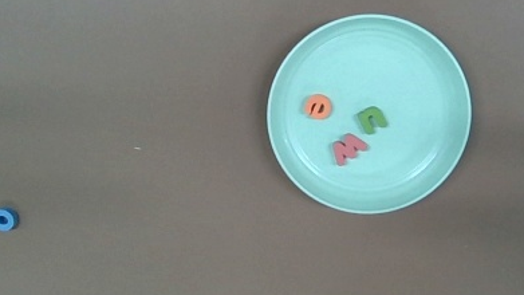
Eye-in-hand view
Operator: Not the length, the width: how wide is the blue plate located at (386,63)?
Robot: 19.8 cm
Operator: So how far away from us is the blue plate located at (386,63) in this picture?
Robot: 51.2 cm
